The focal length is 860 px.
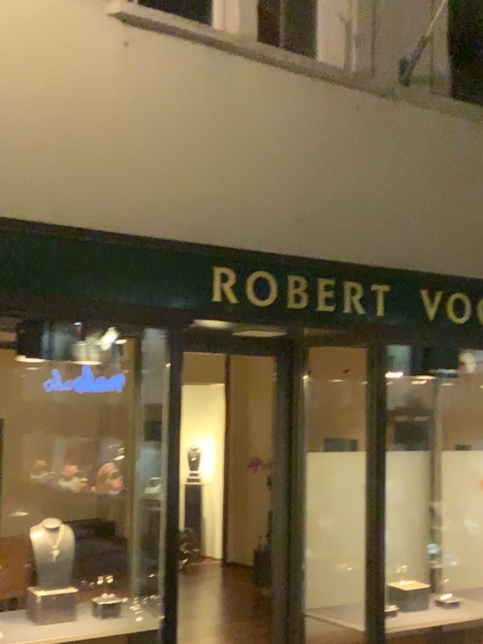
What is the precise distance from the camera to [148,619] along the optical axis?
441cm

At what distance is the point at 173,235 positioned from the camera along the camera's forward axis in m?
4.41

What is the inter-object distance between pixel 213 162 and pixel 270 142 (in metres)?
0.39

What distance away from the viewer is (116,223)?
4250mm

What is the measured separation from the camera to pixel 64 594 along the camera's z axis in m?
4.50

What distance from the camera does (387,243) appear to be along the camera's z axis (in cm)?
501

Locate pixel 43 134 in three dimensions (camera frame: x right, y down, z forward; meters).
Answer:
(-0.93, -0.88, 4.08)

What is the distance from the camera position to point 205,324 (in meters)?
4.53

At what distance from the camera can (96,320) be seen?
4256 mm

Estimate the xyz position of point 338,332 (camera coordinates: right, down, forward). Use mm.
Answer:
(561, 61, 4937)

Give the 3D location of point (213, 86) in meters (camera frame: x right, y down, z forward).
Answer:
(-0.15, -1.24, 4.59)

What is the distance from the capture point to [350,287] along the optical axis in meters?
4.90

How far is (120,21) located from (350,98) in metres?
1.44

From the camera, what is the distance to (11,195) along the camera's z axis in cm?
398
